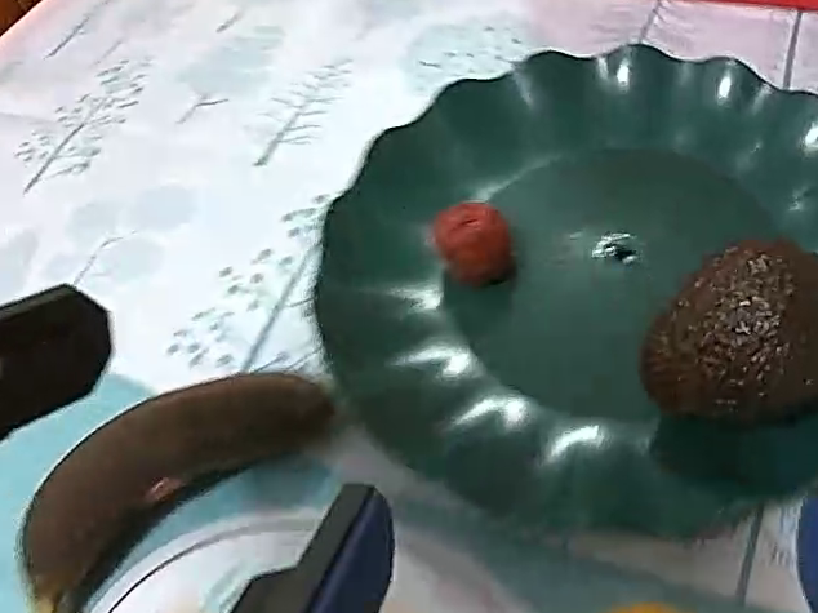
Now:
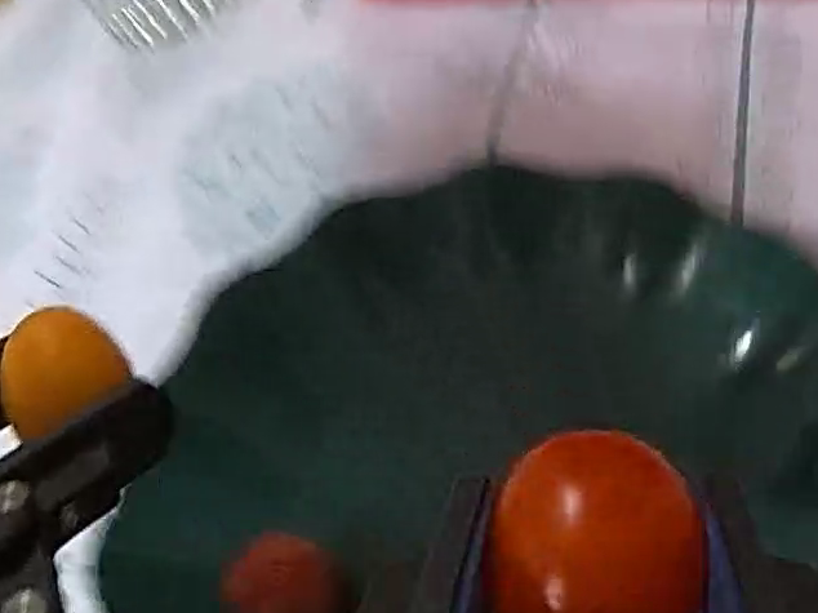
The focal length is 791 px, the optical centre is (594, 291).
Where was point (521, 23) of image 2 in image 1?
[652, 8]
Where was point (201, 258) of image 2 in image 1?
[423, 93]
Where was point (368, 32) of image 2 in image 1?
[547, 1]
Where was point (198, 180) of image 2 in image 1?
[420, 60]
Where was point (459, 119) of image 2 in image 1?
[609, 49]
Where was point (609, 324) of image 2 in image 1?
[702, 138]
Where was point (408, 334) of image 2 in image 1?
[573, 134]
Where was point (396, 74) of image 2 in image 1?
[567, 24]
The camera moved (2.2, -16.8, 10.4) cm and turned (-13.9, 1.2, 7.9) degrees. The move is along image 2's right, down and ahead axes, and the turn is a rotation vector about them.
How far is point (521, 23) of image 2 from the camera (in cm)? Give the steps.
Same point in image 1: (652, 8)
Lens distortion: too large to triangulate
Depth by eye ≈ 28.8 cm
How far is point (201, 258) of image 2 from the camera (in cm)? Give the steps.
Same point in image 1: (423, 93)
Lens distortion: too large to triangulate
Depth by eye ≈ 25.8 cm
